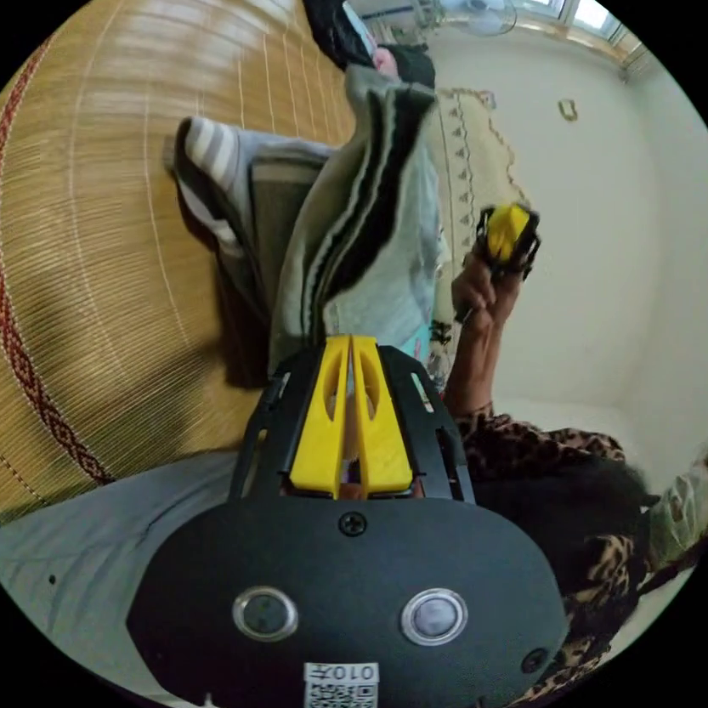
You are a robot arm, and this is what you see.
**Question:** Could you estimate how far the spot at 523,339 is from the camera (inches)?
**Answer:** The camera is 76.1 in from the spot at 523,339.

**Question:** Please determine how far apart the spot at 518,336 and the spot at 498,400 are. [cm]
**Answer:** Around 80.3 cm, point to point.

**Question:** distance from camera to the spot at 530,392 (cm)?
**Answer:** About 219.8 cm from the camera.

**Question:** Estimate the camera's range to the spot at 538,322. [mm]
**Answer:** Maybe 1801 mm.

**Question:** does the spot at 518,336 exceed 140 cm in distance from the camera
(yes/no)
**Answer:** yes

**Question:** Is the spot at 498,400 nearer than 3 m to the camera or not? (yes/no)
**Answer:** yes

